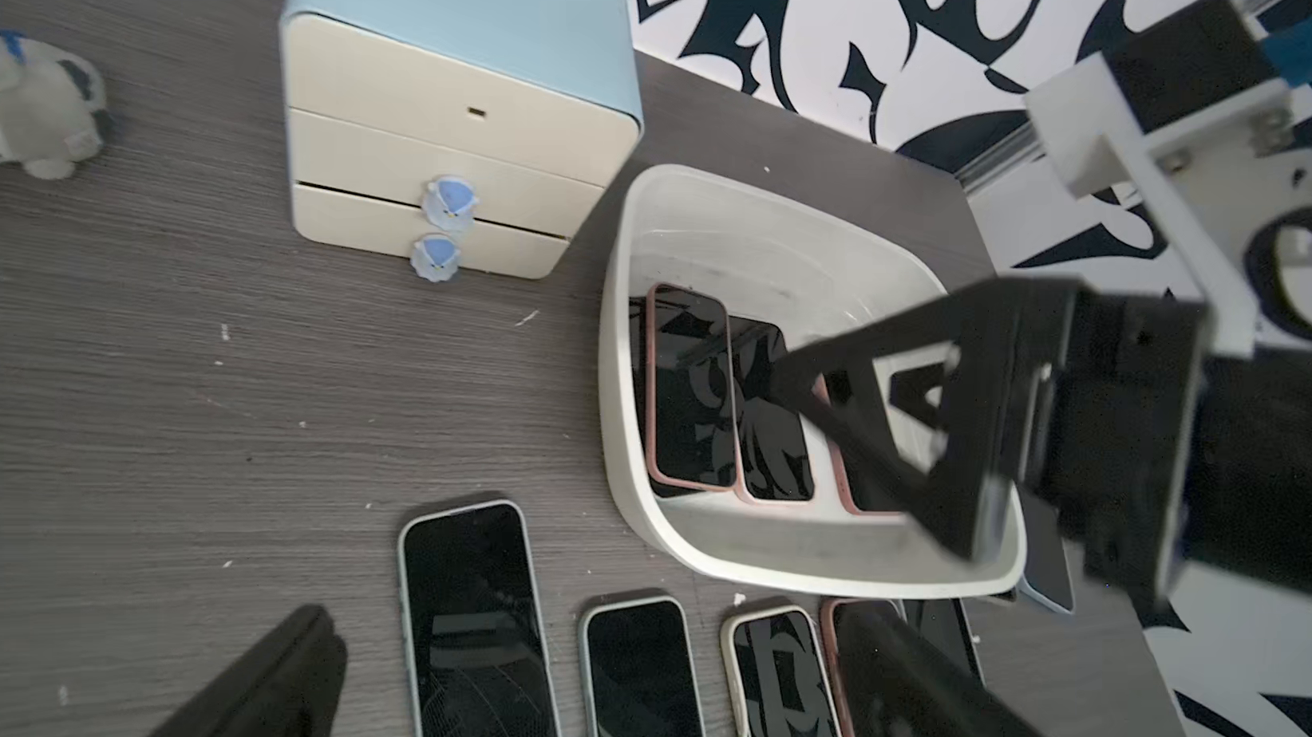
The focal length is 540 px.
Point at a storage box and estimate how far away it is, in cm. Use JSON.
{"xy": [456, 21], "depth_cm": 24.8}
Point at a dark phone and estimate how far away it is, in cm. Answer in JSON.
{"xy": [690, 409], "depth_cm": 39.8}
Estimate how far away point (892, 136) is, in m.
0.755
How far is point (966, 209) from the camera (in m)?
0.760
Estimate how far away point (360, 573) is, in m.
0.291
